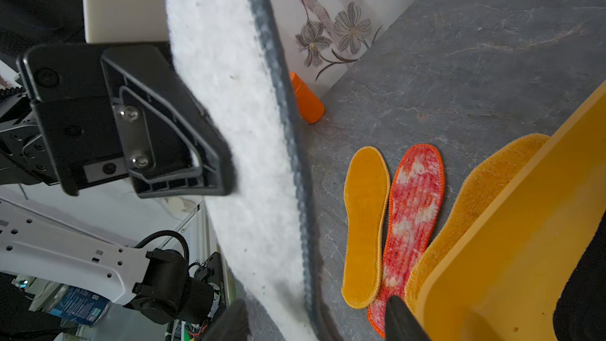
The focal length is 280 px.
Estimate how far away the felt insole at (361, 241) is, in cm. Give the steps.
Physical size: about 23.9 cm
Opposite edges: (355, 307), (370, 146)
Size in pixels = sqrt((370 - 355)^2 + (307 - 146)^2) = 162 px
Distance = focal length * physical size / size in pixels = 280 * 23.9 / 162 = 41.3 cm
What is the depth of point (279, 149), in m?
0.074
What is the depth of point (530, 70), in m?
0.389
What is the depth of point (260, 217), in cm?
9.7
